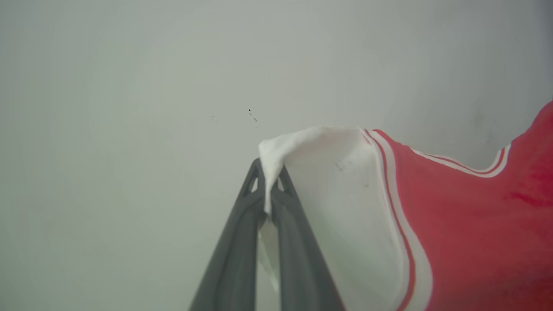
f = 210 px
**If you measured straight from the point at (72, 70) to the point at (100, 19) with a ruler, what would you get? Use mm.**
Just about 102 mm.

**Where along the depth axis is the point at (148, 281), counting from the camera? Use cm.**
About 52 cm.

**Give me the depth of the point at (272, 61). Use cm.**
The camera is 49 cm from the point at (272, 61).

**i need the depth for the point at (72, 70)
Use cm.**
About 36 cm.

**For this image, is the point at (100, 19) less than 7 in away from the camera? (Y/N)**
N

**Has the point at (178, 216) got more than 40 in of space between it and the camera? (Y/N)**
N

